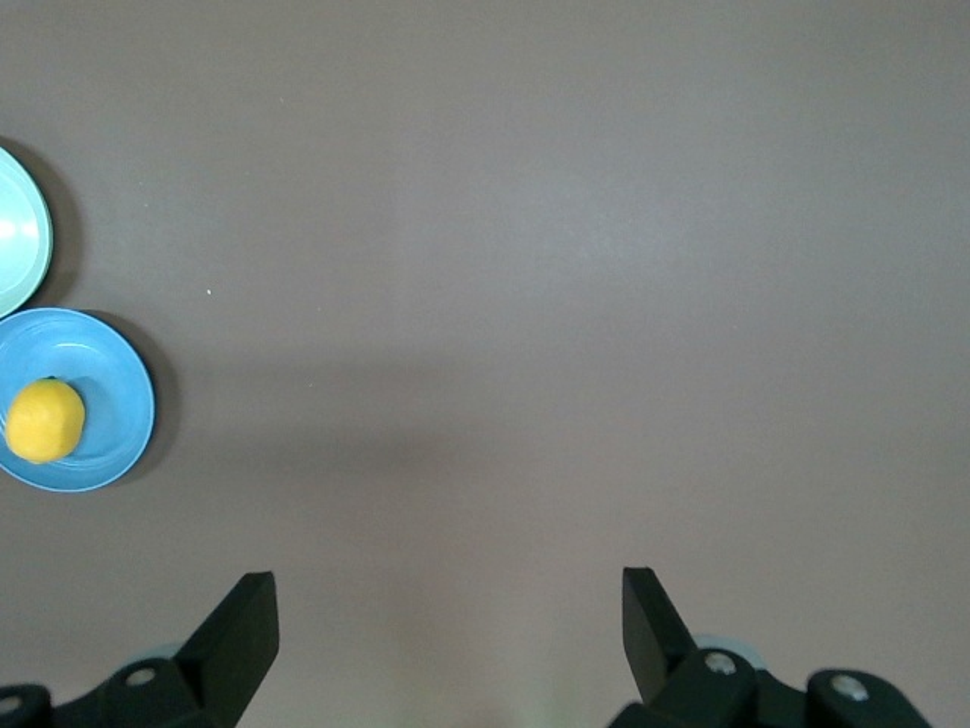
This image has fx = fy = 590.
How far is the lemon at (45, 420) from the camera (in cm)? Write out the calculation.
True span ≈ 8.3 cm
Endpoints: (32, 461), (59, 380)
Span in pixels = √((59 - 32)² + (461 - 380)²) = 85 px
Depth = focal length · true span / span in pixels = 590 · 8.3 / 85 = 57.6 cm
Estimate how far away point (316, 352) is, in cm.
62.3
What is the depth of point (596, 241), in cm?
60.5
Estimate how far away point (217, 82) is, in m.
0.583
